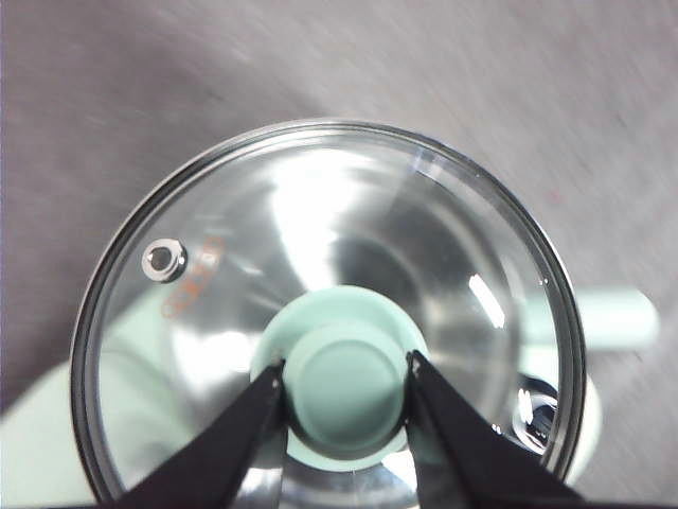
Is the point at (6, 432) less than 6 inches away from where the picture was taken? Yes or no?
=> no
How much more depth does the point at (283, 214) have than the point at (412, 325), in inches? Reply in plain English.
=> Depth difference is 1.2 inches.
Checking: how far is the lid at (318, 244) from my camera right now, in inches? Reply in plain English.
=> 6.2 inches.
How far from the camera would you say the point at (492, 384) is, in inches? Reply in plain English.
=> 6.2 inches.
